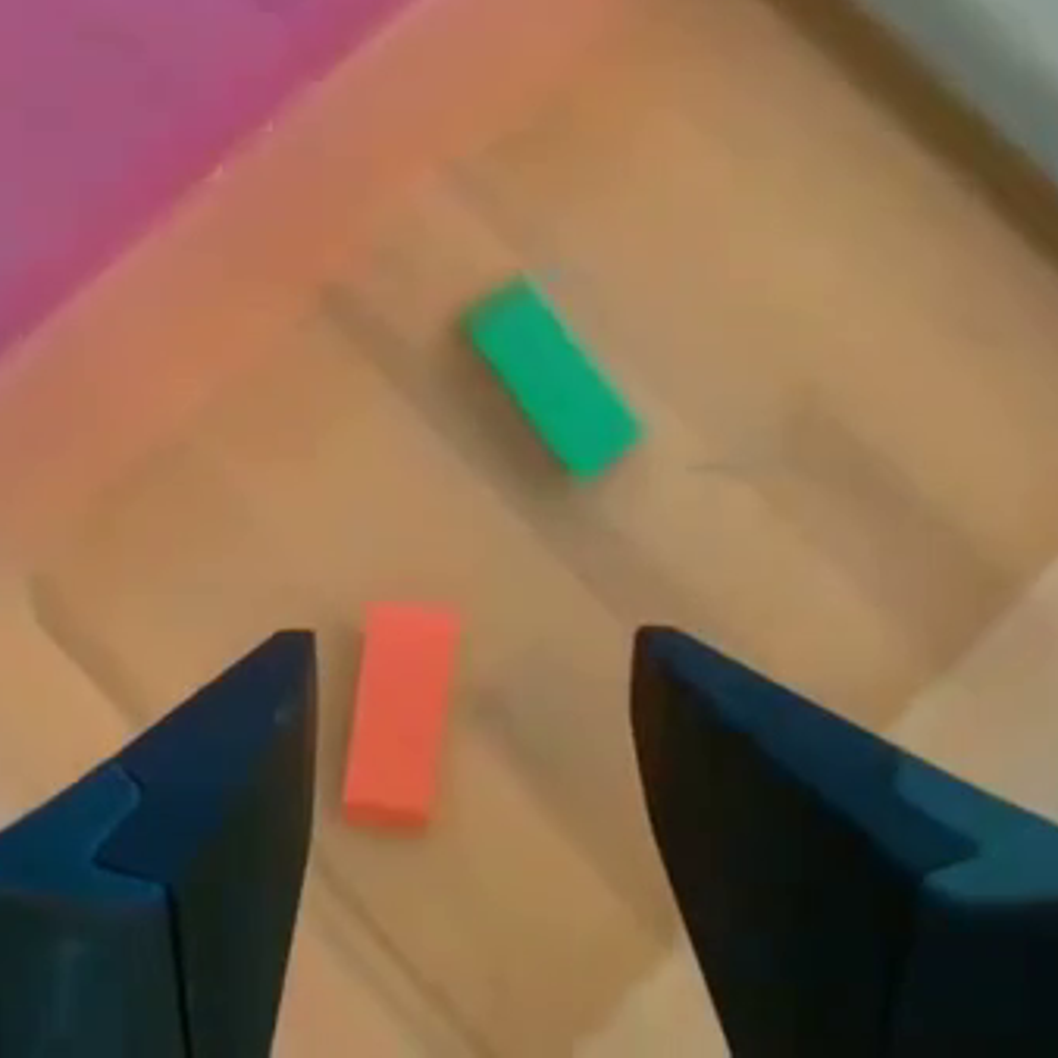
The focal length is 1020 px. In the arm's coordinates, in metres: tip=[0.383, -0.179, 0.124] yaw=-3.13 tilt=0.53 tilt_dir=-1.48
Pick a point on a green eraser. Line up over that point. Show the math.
Green eraser: at (555, 377)
Going straight down, the gripper lands at: (462, 672)
Offset right in the picture ≈ 0.022 m
Offset up in the picture ≈ 0.068 m
Picture right, in the arm's axes = (cos(yaw), sin(yaw)) = (cos(-3.13), sin(-3.13)) = (-1.000, -0.012)
Picture up, in the arm's axes = (-sin(yaw), cos(yaw)) = (0.012, -1.000)
Move = offset right × picture right + offset up × picture up = 0.022 × (-1.000, -0.012) + 0.068 × (0.012, -1.000) = (-0.021, -0.068) m
Target = tip + move = (0.383, -0.179) + (-0.021, -0.068) = (0.362, -0.247) m
Distance to move = √((-0.021)² + (-0.068)²) = 0.071 m
Lined up before the move (within 0.02 m)? 0.071 ≥ 0.02, so no
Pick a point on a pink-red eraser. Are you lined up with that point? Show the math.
Pink-red eraser: at (399, 712)
Going straight down, the gripper lands at: (462, 672)
Offset right in the picture ≈ -0.015 m
Offset up in the picture ≈ -0.009 m
Picture right, in the arm's axes = (cos(yaw), sin(yaw)) = (cos(-3.13), sin(-3.13)) = (-1.000, -0.012)
Picture up, in the arm's axes = (-sin(yaw), cos(yaw)) = (0.012, -1.000)
Move = offset right × picture right + offset up × picture up = -0.015 × (-1.000, -0.012) + (-0.009) × (0.012, -1.000) = (0.015, 0.009) m
Target = tip + move = (0.383, -0.179) + (0.015, 0.009) = (0.398, -0.170) m
Distance to move = √(0.015² + 0.009²) = 0.017 m
Lined up (within 0.02 m)? 0.017 < 0.02, so yes
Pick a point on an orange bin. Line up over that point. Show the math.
Orange bin: at (843, 527)
Going straight down, the gripper lands at: (462, 672)
Offset right in the picture ≈ 0.090 m
Offset up in the picture ≈ 0.034 m
Picture right, in the arm's axes = (cos(yaw), sin(yaw)) = (cos(-3.13), sin(-3.13)) = (-1.000, -0.012)
Picture up, in the arm's axes = (-sin(yaw), cos(yaw)) = (0.012, -1.000)
Move = offset right × picture right + offset up × picture up = 0.090 × (-1.000, -0.012) + 0.034 × (0.012, -1.000) = (-0.090, -0.035) m
Target = tip + move = (0.383, -0.179) + (-0.090, -0.035) = (0.293, -0.214) m
Distance to move = √((-0.090)² + (-0.035)²) = 0.097 m
Lined up before the move (within 0.02 m)? 0.097 ≥ 0.02, so no
